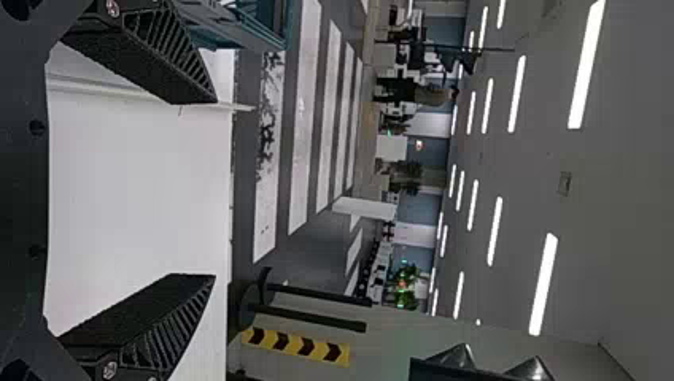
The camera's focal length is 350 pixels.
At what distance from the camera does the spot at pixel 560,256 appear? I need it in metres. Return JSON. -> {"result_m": 3.55}
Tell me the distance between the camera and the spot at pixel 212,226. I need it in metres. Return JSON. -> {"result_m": 0.59}
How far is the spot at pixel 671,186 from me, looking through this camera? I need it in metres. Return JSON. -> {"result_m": 2.18}
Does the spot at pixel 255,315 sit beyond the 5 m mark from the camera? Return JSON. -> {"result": false}
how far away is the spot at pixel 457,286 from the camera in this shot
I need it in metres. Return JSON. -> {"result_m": 8.86}
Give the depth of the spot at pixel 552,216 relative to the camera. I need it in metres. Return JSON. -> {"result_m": 3.88}
